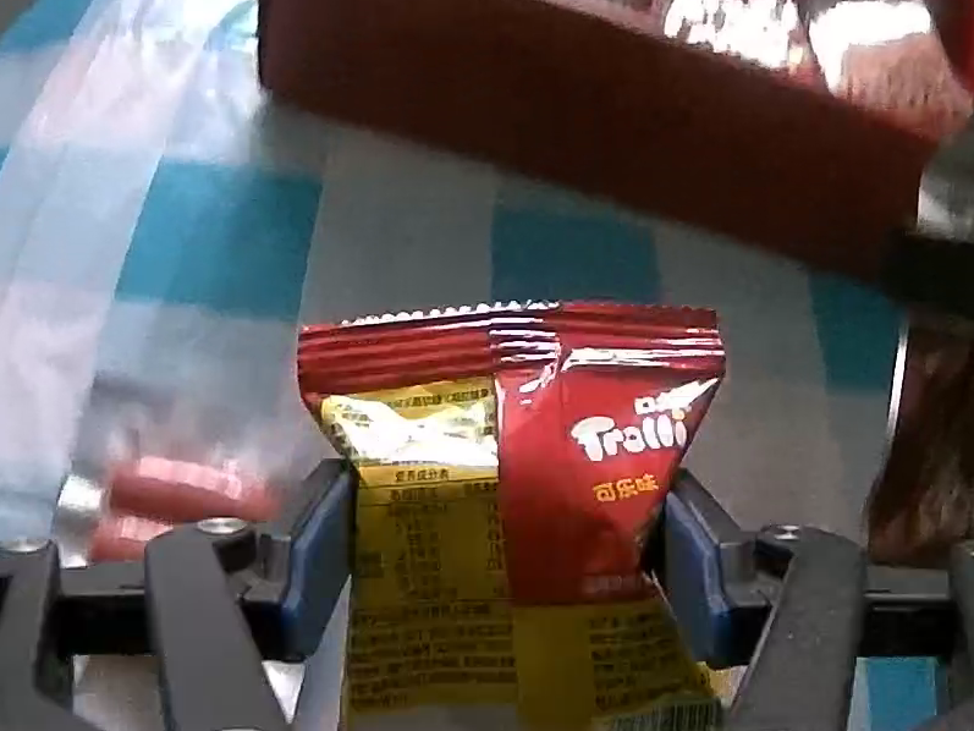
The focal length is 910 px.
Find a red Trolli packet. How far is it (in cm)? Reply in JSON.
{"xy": [512, 448], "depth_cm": 13.8}
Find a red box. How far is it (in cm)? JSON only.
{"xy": [377, 28], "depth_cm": 26.9}
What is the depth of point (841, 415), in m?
0.269
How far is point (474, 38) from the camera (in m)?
0.266
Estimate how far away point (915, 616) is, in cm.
8.6
